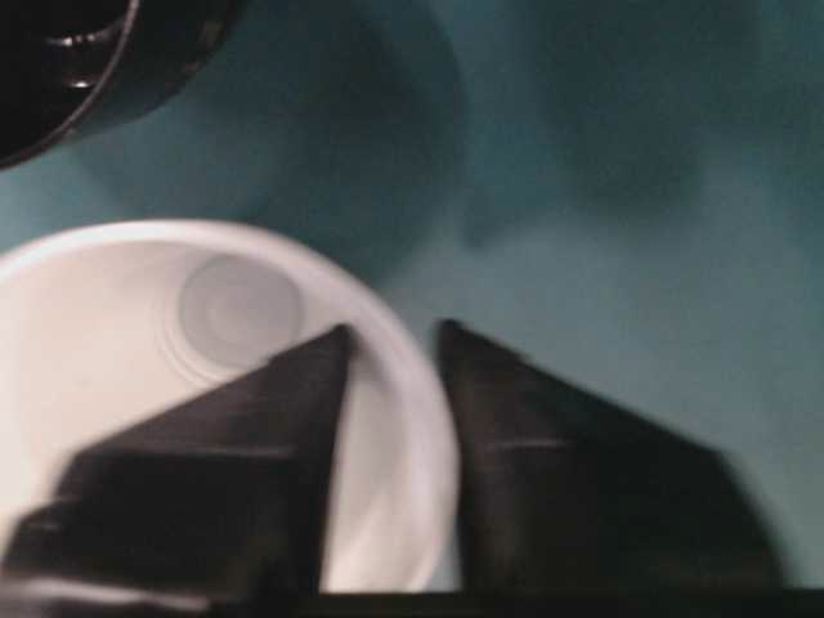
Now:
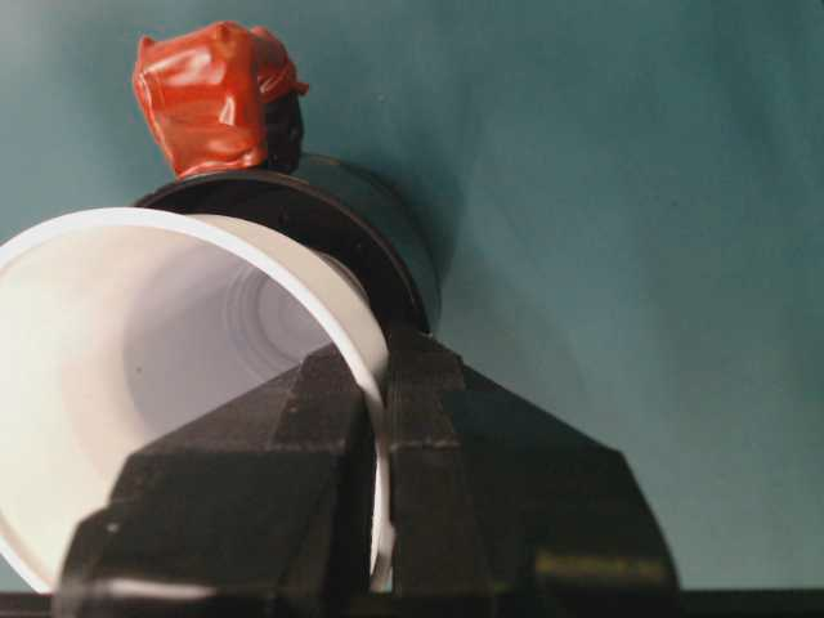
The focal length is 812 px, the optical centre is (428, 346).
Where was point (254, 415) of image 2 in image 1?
on the gripper
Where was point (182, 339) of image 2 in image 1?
out of view
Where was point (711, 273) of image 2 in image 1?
out of view
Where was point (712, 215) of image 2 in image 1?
out of view
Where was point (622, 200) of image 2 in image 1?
out of view
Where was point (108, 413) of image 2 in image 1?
out of view
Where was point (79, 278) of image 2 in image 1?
out of view
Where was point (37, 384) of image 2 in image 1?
out of view
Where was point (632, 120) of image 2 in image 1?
out of view
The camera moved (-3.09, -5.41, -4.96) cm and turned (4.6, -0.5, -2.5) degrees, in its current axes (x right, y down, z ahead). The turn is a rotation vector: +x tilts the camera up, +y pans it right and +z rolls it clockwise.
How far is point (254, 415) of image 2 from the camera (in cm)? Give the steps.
In image 1: it moves with the camera, so can't triangulate
Depth by eye: about 8.3 cm
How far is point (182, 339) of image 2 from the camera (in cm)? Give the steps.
In image 1: out of view, so can't triangulate
Depth by eye: about 16.0 cm
